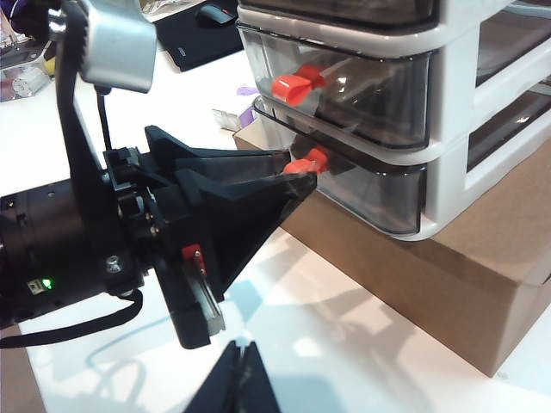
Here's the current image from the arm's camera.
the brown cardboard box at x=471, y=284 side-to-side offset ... right 0.102 meters
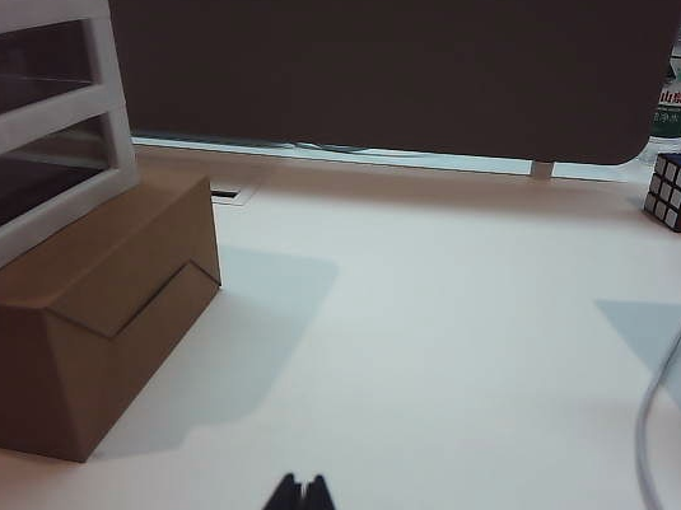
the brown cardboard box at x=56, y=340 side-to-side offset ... left 0.127 meters
